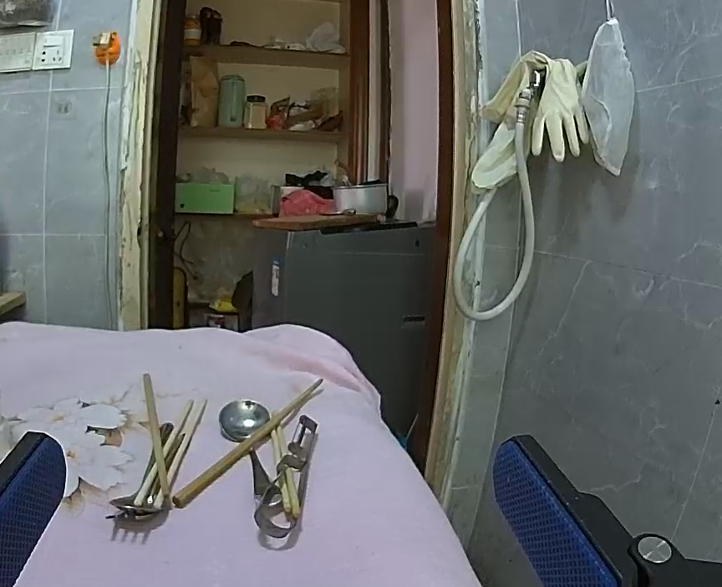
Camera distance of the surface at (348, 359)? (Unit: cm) 63.0 cm
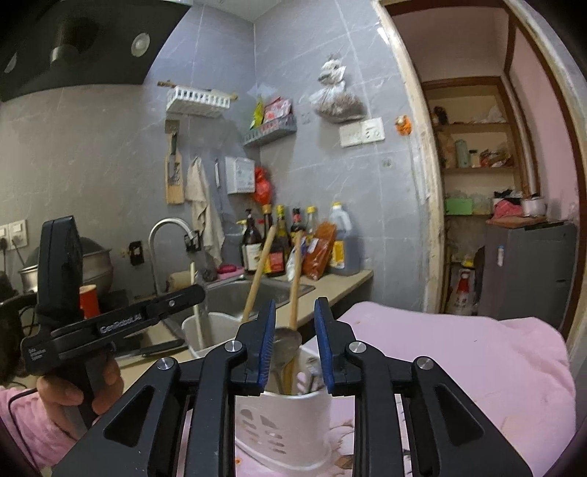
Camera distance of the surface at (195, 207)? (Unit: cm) 80.4 cm
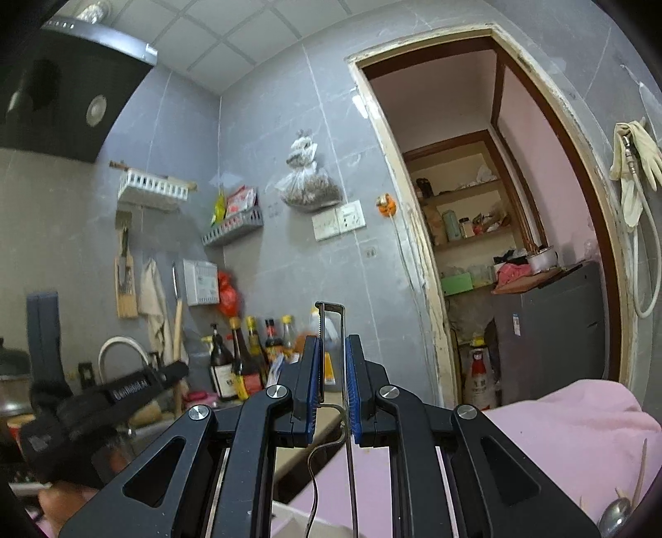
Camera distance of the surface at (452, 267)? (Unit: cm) 184.6 cm
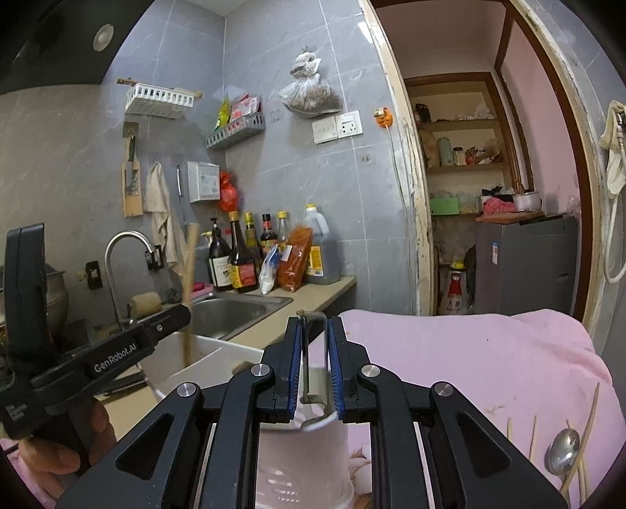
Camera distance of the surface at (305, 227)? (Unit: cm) 75.8 cm
